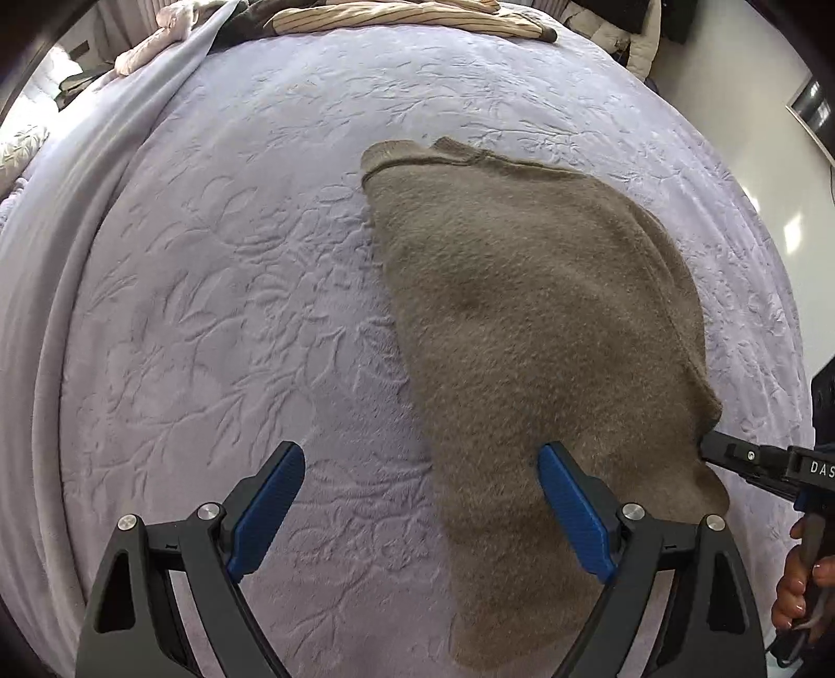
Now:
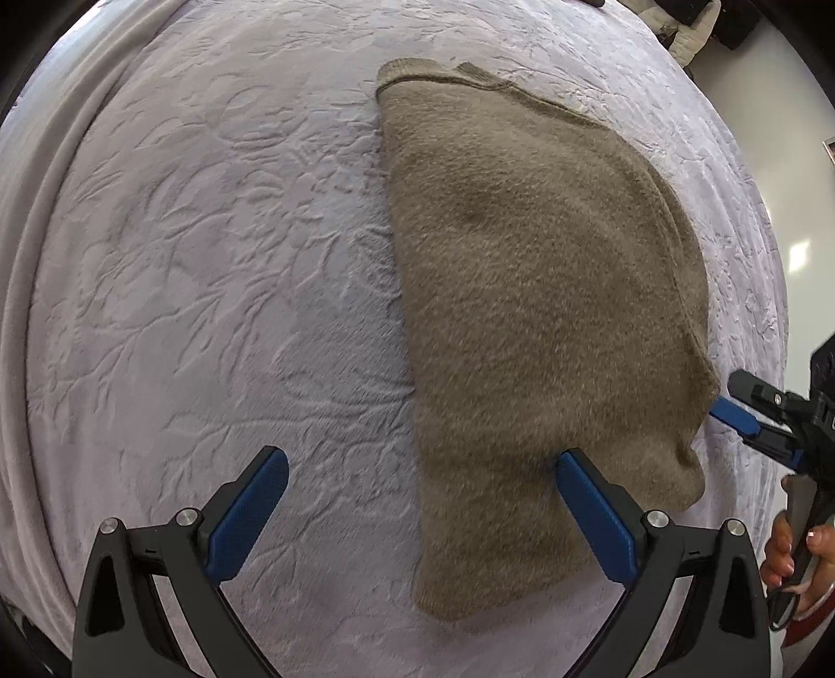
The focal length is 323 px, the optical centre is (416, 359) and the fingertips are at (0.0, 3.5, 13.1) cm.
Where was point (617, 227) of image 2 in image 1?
[605, 282]
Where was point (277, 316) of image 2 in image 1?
[298, 411]
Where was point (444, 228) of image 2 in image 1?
[442, 319]
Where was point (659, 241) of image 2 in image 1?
[649, 284]
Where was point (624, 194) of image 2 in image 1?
[608, 246]
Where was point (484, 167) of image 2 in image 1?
[472, 252]
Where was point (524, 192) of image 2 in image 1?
[512, 272]
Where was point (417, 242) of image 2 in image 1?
[419, 334]
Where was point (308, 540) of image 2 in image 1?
[346, 608]
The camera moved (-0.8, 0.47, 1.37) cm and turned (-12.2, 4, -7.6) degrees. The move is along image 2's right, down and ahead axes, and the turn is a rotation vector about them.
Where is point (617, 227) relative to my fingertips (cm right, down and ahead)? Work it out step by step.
In image 1: (605, 282)
Lens distortion: too large to triangulate
Depth ≈ 15.4 cm
Right of the camera ≈ 12.1 cm
Down from the camera ≈ -7.9 cm
Offset = (right, down, depth) - fingertips = (12.1, -7.9, 15.4) - (0.0, 3.5, 13.1) = (12.1, -11.4, 2.3) cm
Would closing now pinch that exact spot? no
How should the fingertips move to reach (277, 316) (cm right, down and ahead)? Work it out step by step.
In image 1: (298, 411)
Lens distortion: small
Corrected for the turn = (298, 411) rotated by (12.2, -4, 7.6) degrees = (271, 325)
Disparity in y = 325 - 316 = 9 px, too small to triangulate
Depth ≈ 14.6 cm
Right of the camera ≈ -6.7 cm
Down from the camera ≈ -2.1 cm
Offset = (right, down, depth) - fingertips = (-6.7, -2.1, 14.6) - (0.0, 3.5, 13.1) = (-6.7, -5.6, 1.5) cm
Would closing now pinch that exact spot? no
